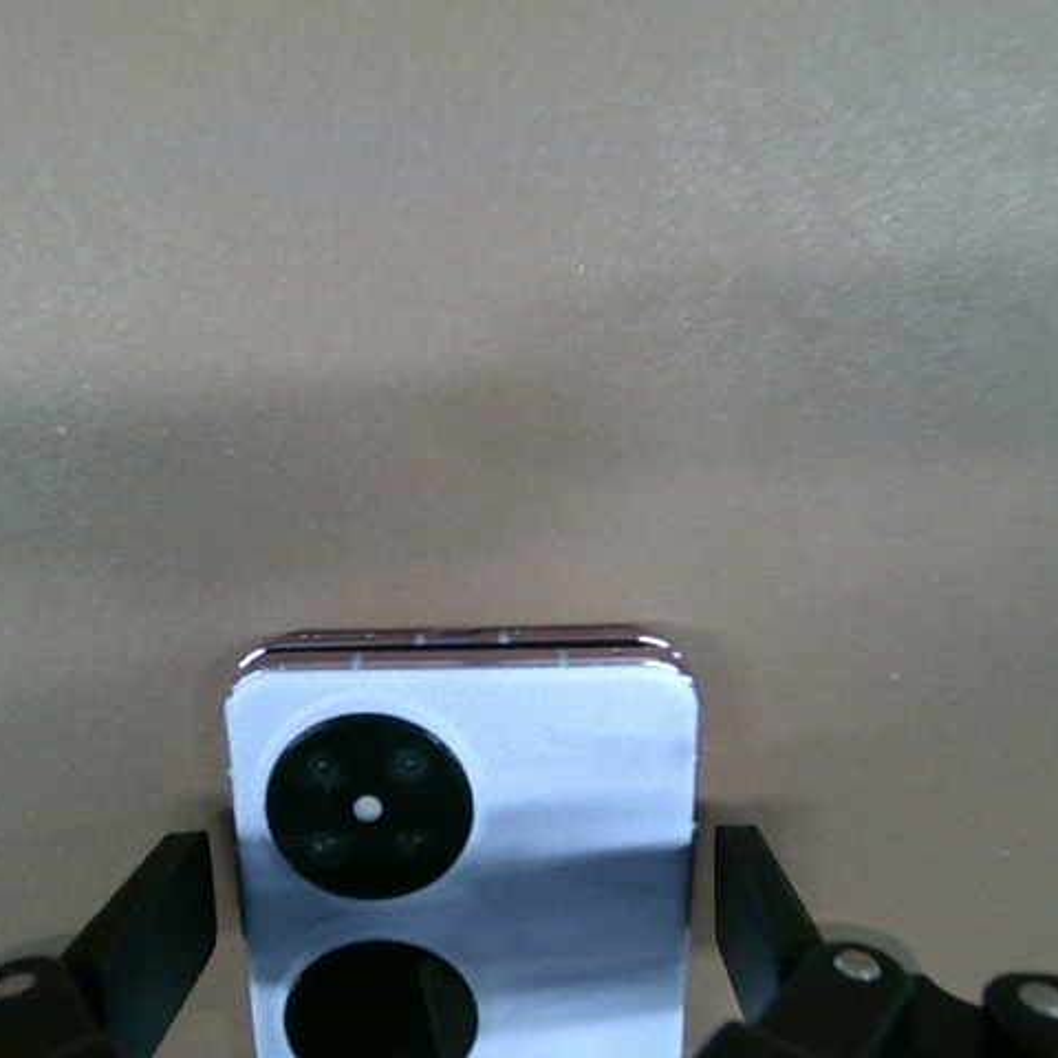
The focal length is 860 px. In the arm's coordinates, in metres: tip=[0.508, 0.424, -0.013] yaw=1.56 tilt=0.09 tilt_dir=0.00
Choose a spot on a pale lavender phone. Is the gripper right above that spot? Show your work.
Pale lavender phone: at (466, 814)
Where the gripper would land: (465, 843)
Offset right in the picture: about 0.003 m
Offset up in the picture: about 0.022 m
Picture right, in the arm's axes = (cos(yaw), sin(yaw)) = (cos(1.56), sin(1.56)) = (0.011, 1.000)
Picture up, in the arm's axes = (-sin(yaw), cos(yaw)) = (-1.000, 0.011)
Move = offset right * picture right + offset up * picture up = 0.003 * (0.011, 1.000) + 0.022 * (-1.000, 0.011) = (-0.022, 0.003) m
Goal = tip + move = (0.508, 0.424) + (-0.022, 0.003) = (0.486, 0.427) m
Length of the move = sqrt((-0.022)^2 + 0.003^2) = 0.022 m
Lined up (within 0.02 m)? 0.022 >= 0.02, so no
